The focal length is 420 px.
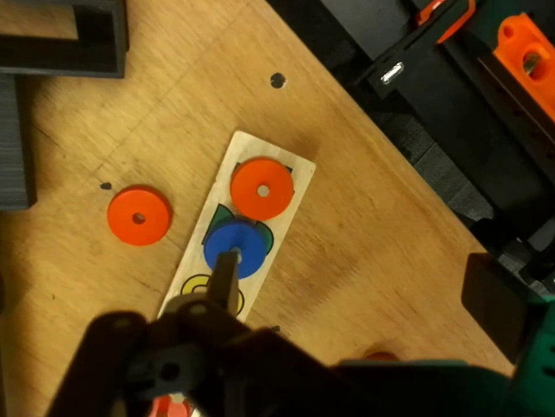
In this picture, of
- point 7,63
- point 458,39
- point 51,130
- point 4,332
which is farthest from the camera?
point 458,39

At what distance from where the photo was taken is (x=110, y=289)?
0.270m

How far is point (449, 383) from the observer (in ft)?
0.295

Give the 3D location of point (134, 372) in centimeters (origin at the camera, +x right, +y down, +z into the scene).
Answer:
(-3.3, 3.7, 9.6)

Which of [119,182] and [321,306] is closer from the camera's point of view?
[119,182]

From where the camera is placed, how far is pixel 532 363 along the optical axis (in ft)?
0.287

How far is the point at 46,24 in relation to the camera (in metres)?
0.226

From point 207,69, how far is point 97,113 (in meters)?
0.068

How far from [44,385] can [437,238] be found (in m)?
0.282

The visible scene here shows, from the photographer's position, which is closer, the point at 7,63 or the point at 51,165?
the point at 7,63

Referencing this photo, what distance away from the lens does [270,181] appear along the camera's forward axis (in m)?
0.243

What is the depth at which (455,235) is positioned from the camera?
0.955ft

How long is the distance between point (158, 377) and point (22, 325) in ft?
0.677

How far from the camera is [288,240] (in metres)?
0.277

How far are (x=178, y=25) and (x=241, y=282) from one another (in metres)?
0.155

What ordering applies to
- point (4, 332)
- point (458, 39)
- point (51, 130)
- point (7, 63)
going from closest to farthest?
point (7, 63) < point (51, 130) < point (4, 332) < point (458, 39)

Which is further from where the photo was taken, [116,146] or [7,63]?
[116,146]

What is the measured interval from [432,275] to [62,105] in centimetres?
25.9

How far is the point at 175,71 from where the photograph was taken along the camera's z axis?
24.3 centimetres

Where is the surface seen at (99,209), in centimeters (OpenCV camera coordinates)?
(-10.8, 0.1, 25.6)

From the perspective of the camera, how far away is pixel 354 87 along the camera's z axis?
1.032ft

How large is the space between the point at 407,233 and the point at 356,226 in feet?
0.119

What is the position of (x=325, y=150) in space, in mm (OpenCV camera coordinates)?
(30, -36, 265)
